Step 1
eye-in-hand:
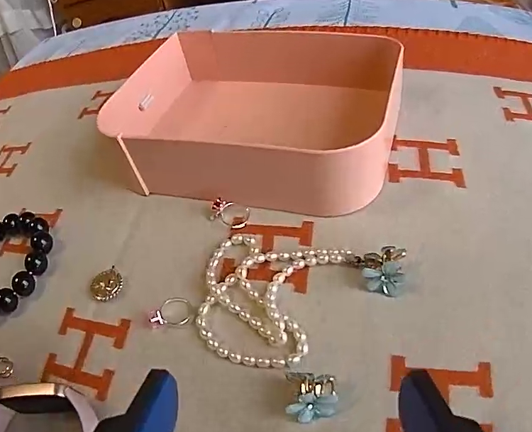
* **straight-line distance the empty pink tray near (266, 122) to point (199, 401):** 18.8 centimeters
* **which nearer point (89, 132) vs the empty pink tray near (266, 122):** the empty pink tray near (266, 122)
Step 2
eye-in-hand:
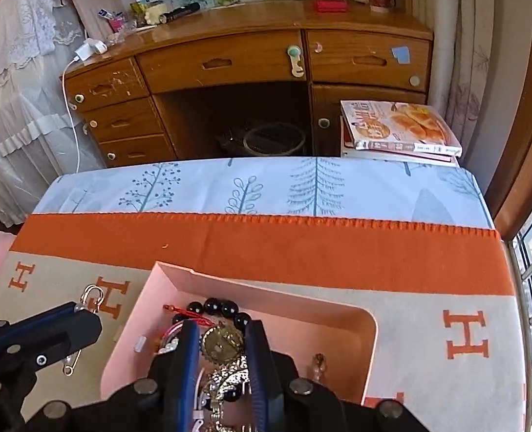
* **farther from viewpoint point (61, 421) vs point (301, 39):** point (301, 39)
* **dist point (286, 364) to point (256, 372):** 1.1 centimeters
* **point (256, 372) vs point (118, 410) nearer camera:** point (118, 410)
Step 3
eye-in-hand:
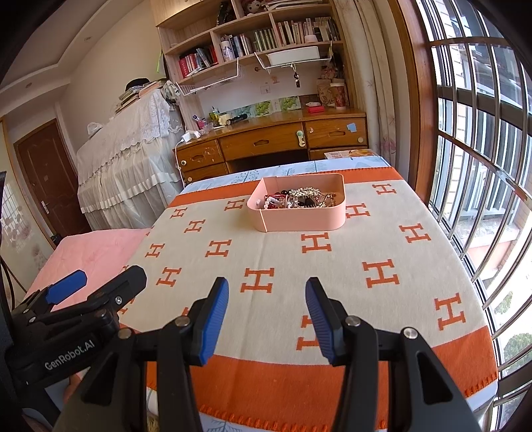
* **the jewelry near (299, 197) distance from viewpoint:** 36.3 centimeters
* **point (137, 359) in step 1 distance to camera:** 19.5 centimeters
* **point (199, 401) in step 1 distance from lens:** 17.6 centimeters
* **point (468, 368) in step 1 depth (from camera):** 16.4 centimeters
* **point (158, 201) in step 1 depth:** 26.4 centimeters
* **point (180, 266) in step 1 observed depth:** 22.8 centimeters
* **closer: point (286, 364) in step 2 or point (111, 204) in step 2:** point (286, 364) in step 2
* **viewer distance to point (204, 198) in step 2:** 34.4 centimeters
